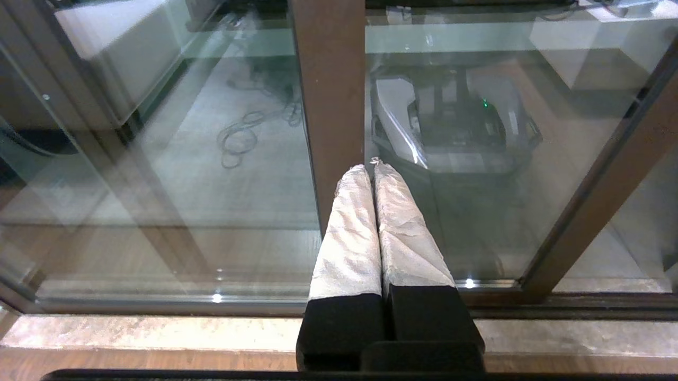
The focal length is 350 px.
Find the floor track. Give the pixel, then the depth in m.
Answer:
(159, 307), 0.950 m

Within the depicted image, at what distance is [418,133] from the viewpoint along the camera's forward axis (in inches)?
22.12

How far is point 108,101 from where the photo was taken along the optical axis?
50.0 centimetres

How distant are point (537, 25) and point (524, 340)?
0.827 meters

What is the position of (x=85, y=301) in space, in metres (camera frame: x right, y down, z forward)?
(-0.726, 0.306, 0.958)

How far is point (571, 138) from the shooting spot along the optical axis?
1.862 ft

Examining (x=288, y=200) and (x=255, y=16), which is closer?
(x=255, y=16)

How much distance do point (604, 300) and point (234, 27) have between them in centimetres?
111.1

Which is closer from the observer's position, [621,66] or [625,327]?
[621,66]

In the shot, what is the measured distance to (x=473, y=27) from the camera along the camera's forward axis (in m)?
0.429

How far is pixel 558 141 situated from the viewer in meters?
0.575

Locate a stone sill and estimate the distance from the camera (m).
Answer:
[132,333], 0.934 m

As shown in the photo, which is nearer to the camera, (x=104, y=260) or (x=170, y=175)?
(x=170, y=175)

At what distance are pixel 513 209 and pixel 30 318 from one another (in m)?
1.325

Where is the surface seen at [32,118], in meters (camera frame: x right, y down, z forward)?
(-0.477, -0.117, 0.521)

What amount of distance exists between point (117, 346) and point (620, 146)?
1.229m

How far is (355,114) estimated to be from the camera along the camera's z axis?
467 millimetres

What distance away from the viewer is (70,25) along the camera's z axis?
41.3 cm

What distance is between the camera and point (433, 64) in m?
0.468

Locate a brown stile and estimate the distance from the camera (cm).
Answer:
(330,105), 45.5 cm
